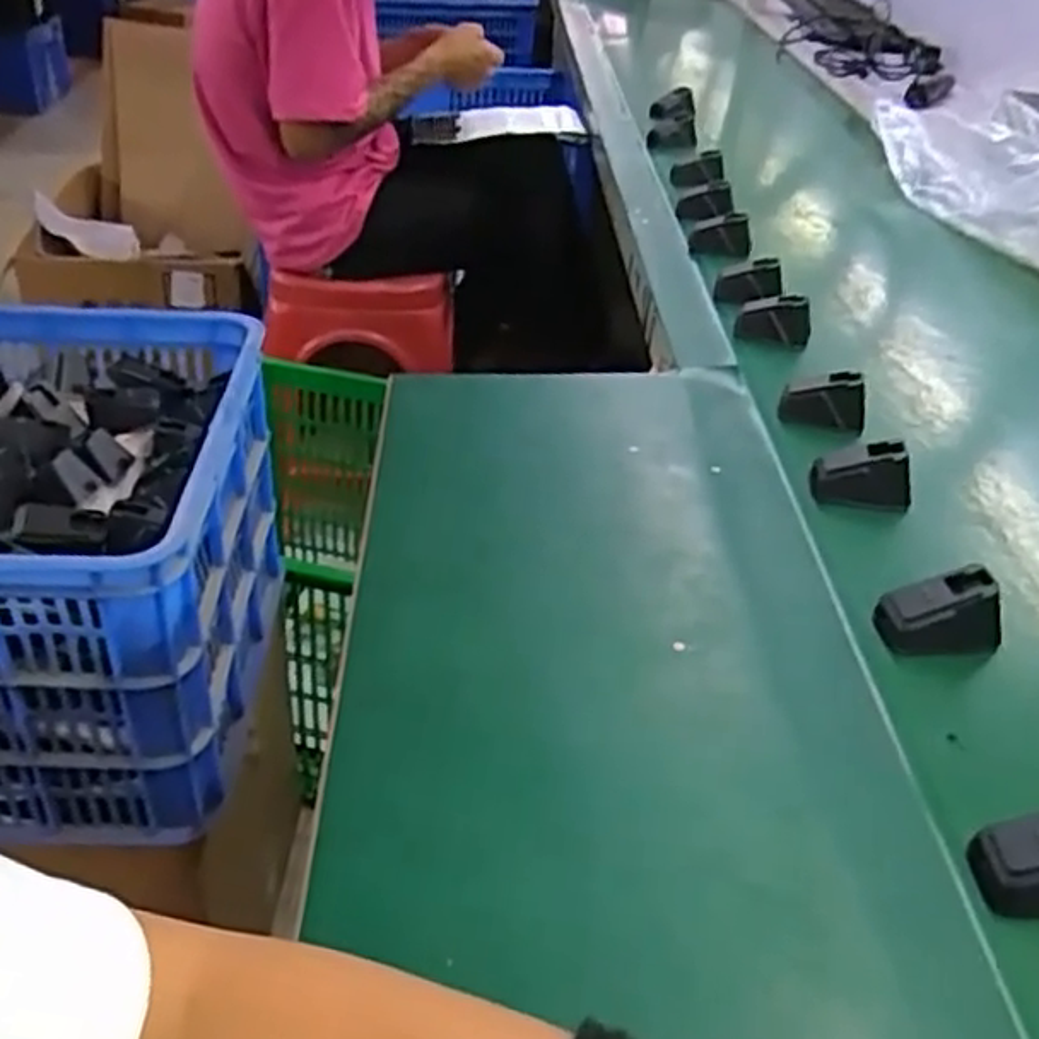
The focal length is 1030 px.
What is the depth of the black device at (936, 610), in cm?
60.8
